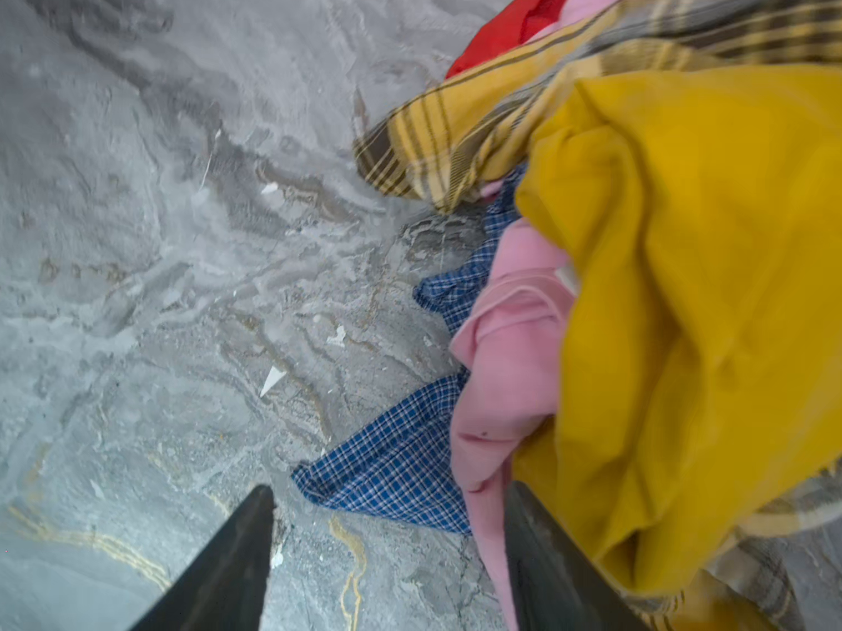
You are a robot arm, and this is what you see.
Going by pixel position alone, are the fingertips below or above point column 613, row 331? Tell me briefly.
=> The fingertips appear below point column 613, row 331 in the image.
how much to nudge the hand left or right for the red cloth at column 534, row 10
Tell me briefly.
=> 4.3in to the right or so.
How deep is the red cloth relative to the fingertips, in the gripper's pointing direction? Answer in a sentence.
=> I'd say 10.4in.
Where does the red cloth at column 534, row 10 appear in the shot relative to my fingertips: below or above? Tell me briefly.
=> In the shot, the red cloth at column 534, row 10 is above the fingertips.
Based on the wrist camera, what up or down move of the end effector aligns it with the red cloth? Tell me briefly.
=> Approximately 5.4in up.
